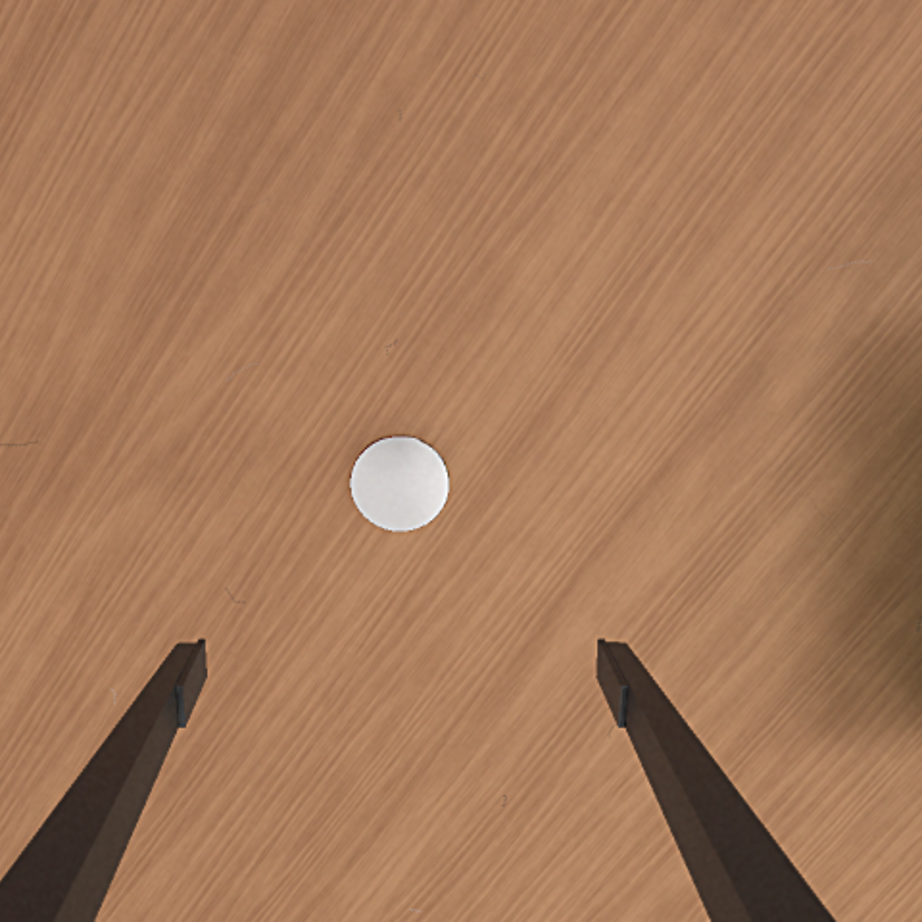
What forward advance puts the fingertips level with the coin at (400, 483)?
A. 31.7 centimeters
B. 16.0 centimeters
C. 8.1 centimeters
C. 8.1 centimeters
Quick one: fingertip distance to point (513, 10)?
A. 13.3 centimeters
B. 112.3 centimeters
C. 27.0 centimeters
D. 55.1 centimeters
A. 13.3 centimeters
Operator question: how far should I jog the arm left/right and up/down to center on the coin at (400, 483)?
left 0.0 centimeters, up 0.3 centimeters
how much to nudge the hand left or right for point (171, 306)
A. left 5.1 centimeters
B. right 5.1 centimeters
A. left 5.1 centimeters
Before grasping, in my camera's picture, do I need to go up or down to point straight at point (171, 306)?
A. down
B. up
B. up
